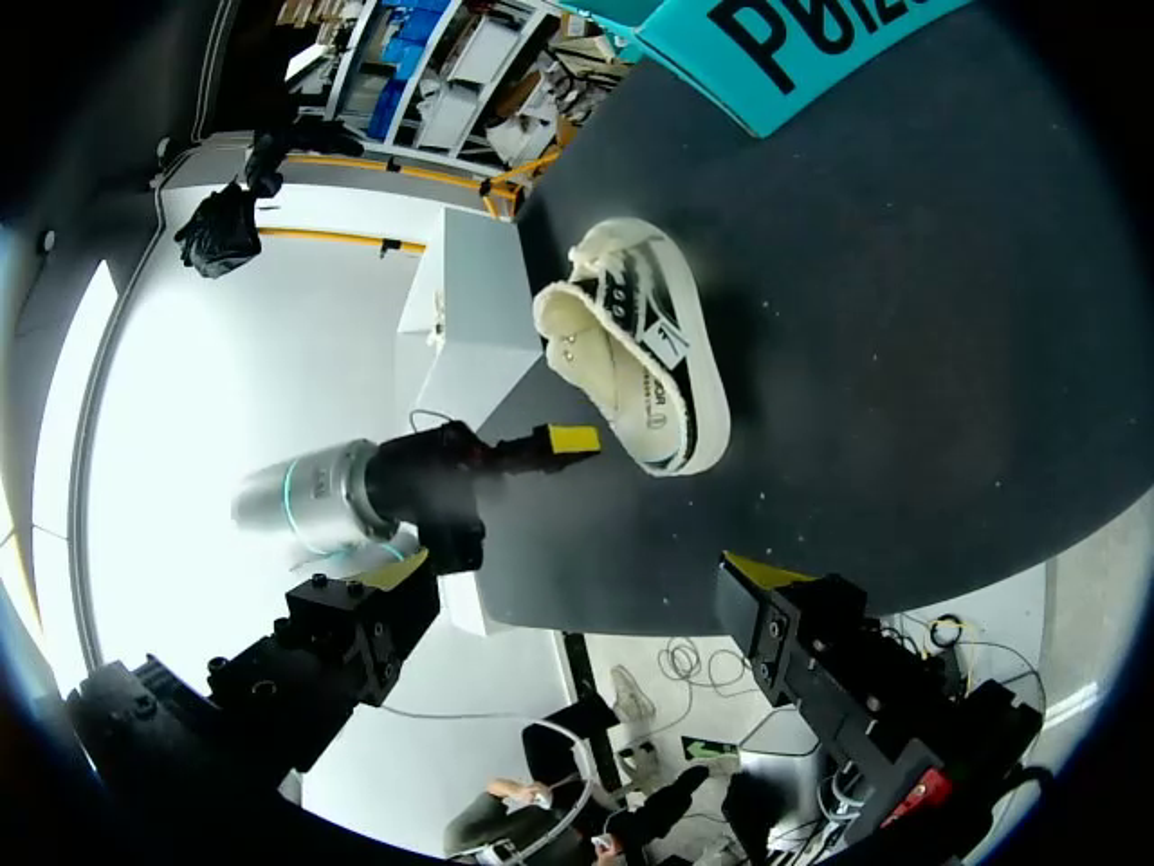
The shoe @ (622, 325) measures 124 mm across.
